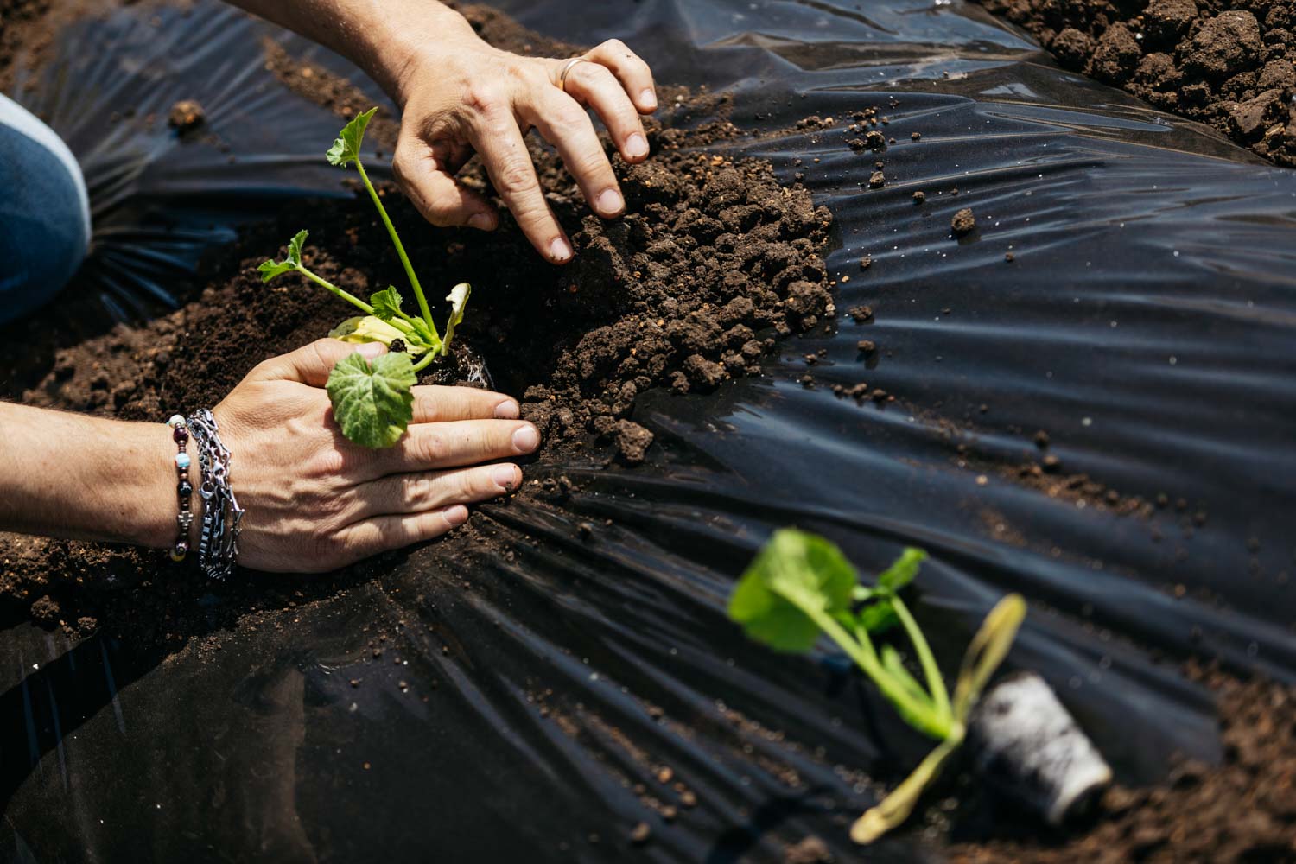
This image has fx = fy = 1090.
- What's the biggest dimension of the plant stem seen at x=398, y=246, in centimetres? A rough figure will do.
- about 11 cm
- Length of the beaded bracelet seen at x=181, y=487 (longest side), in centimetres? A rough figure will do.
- about 7 cm
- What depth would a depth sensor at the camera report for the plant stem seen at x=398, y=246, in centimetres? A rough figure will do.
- about 58 cm
